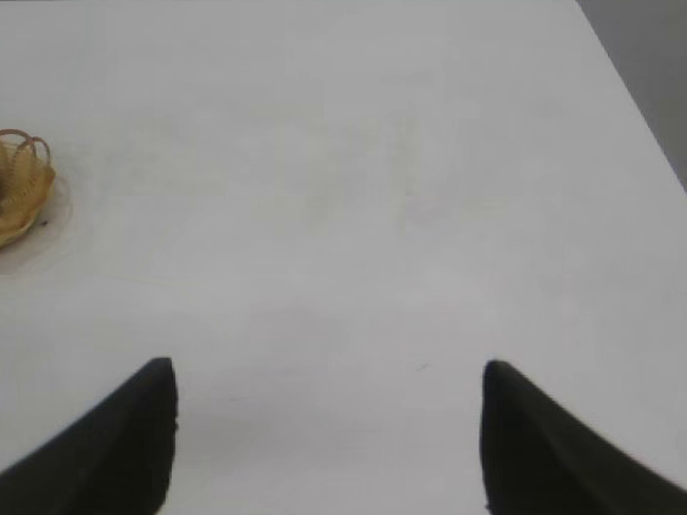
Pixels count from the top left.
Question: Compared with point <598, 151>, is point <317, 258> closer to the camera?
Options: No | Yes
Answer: Yes

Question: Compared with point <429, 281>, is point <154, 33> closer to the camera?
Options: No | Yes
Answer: No

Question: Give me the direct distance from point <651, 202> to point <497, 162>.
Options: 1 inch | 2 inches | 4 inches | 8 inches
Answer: 4 inches

